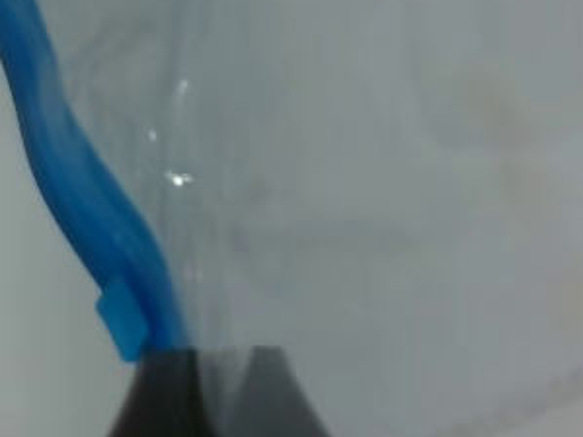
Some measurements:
Q1. Estimate how far from the lens the spot at (461, 252) is.
Options: 8 inches | 11 inches | 16 inches | 6 inches
A1. 11 inches

Q2. Estimate how far from the lens the spot at (435, 229) is.
Options: 11 inches | 18 inches
A2. 11 inches

Q3. Estimate how far from the lens the spot at (527, 207) is.
Options: 21 inches | 40 inches | 11 inches
A3. 11 inches

Q4. Estimate how far from the lens the spot at (394, 279) is.
Options: 24 inches | 12 inches | 3 inches | 6 inches
A4. 12 inches

Q5. Estimate how far from the lens the spot at (363, 129) is.
Options: 3 inches | 12 inches | 2 inches | 6 inches
A5. 12 inches

Q6. Estimate how far from the lens the spot at (318, 231) is.
Options: 13 inches | 23 inches
A6. 13 inches

Q7. Give me the range from the camera to the spot at (564, 326).
Options: 7 inches | 11 inches
A7. 11 inches

